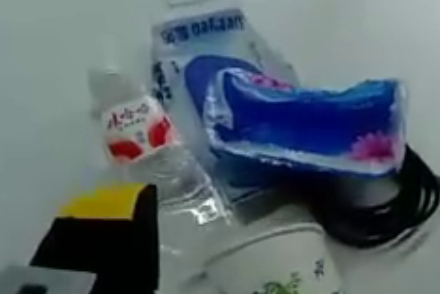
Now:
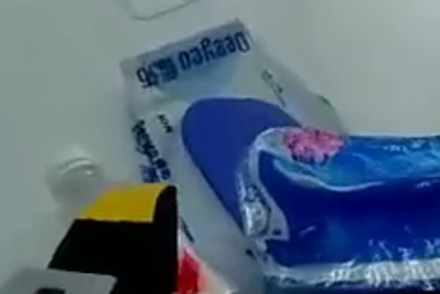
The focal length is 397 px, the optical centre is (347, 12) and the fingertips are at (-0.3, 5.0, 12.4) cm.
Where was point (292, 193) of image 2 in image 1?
[240, 101]
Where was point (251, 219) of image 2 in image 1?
[211, 109]
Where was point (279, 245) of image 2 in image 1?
[224, 129]
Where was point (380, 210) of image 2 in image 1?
[297, 122]
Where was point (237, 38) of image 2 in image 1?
[236, 20]
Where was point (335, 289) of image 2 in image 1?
[256, 159]
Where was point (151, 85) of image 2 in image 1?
[169, 42]
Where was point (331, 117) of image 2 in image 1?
[291, 76]
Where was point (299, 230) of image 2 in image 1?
[241, 127]
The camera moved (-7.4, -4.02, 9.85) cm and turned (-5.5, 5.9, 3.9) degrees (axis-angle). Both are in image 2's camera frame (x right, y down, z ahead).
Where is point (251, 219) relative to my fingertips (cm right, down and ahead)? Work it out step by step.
In image 1: (211, 109)
Lens distortion: too large to triangulate
Depth by eye ≈ 15.3 cm
Right of the camera ≈ -4.2 cm
Down from the camera ≈ 9.0 cm
Offset = (right, down, depth) - fingertips = (-4.2, 9.0, 15.3) - (-0.3, 5.0, 12.4) = (-3.9, 4.0, 2.9) cm
Between the fingers? no
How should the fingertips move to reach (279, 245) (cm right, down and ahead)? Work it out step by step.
In image 1: (224, 129)
Lens distortion: too large to triangulate
Depth by eye ≈ 15.0 cm
Right of the camera ≈ -3.0 cm
Down from the camera ≈ 10.2 cm
Offset = (right, down, depth) - fingertips = (-3.0, 10.2, 15.0) - (-0.3, 5.0, 12.4) = (-2.7, 5.2, 2.6) cm
Between the fingers? no
